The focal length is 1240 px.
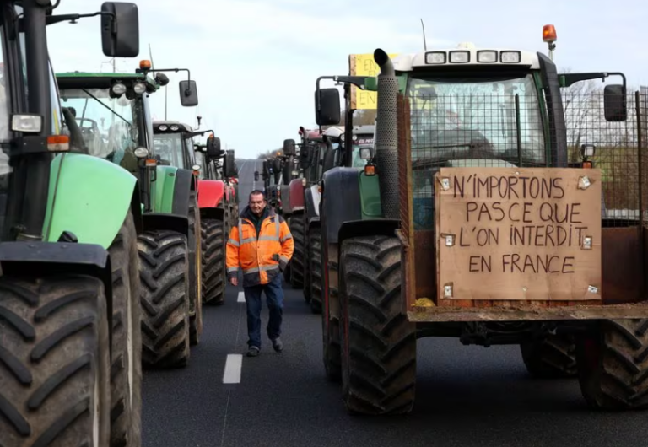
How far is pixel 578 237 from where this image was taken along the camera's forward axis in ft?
25.0

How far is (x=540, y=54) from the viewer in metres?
9.33

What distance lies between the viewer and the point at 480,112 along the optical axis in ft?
27.9

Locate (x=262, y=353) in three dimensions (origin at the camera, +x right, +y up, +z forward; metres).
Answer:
(-0.61, -1.30, 12.42)

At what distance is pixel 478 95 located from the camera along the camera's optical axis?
873 centimetres

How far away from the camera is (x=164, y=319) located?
35.0ft

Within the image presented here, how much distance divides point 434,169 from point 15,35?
3.62 m

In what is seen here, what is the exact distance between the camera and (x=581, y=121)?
8211 millimetres

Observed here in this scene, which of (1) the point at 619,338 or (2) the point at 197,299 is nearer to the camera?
(1) the point at 619,338

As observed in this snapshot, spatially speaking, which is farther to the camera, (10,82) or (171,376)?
(171,376)

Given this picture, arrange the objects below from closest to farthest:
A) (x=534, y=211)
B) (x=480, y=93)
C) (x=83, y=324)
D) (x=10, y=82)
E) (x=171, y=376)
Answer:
(x=83, y=324), (x=10, y=82), (x=534, y=211), (x=480, y=93), (x=171, y=376)

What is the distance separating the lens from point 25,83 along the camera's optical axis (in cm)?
541

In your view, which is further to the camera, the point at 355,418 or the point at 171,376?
the point at 171,376

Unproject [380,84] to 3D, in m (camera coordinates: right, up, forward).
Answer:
(0.38, 0.95, 8.48)

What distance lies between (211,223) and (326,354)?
7013 mm

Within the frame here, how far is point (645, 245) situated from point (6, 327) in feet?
16.4

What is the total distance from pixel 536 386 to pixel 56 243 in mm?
6153

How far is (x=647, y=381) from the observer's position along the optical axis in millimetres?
8375

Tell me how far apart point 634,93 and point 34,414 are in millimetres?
5208

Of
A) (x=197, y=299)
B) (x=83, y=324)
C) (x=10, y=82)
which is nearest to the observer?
(x=83, y=324)

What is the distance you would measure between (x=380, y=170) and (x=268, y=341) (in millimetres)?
4989

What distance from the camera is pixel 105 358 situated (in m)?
4.54

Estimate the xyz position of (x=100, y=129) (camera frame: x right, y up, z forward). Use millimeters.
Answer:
(-1993, 840, 11086)
